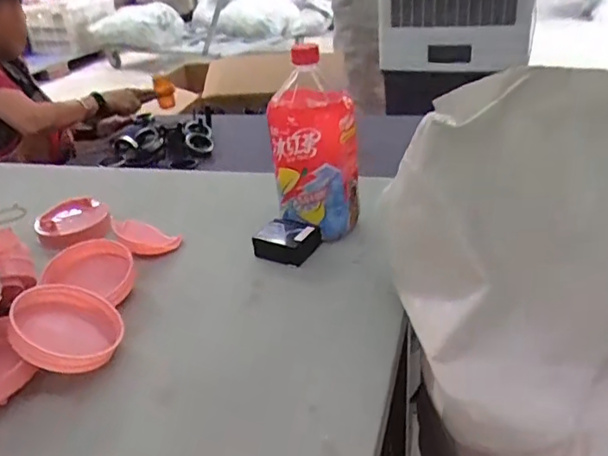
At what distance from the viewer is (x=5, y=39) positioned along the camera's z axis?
154.8 cm

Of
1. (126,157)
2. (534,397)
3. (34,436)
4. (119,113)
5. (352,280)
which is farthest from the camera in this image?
(119,113)

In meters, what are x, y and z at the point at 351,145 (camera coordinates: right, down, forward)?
(0.053, -0.091, 0.616)

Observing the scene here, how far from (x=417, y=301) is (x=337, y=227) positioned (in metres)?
0.19

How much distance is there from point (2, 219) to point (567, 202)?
73.2 cm

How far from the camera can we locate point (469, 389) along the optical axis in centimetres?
43.2

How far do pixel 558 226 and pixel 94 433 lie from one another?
394 mm

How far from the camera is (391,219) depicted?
489mm

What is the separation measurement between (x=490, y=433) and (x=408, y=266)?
149mm

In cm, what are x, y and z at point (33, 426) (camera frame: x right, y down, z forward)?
(-22.5, 16.4, 46.4)

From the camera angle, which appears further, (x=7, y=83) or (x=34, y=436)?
(x=7, y=83)

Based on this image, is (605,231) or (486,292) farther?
(486,292)

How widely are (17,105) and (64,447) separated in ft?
3.93

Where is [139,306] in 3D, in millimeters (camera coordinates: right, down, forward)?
(-175, 83, 593)

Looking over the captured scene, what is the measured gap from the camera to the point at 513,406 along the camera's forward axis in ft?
1.37

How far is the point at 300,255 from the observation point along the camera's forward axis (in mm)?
629

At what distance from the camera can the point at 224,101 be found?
203.1cm

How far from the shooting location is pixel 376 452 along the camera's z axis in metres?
0.39

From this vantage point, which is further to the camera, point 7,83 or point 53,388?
point 7,83

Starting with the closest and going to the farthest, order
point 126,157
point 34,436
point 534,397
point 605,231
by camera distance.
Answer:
point 605,231, point 534,397, point 34,436, point 126,157

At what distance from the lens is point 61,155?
5.116 feet

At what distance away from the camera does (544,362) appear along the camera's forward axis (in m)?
0.41

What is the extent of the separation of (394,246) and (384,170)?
1.20 meters
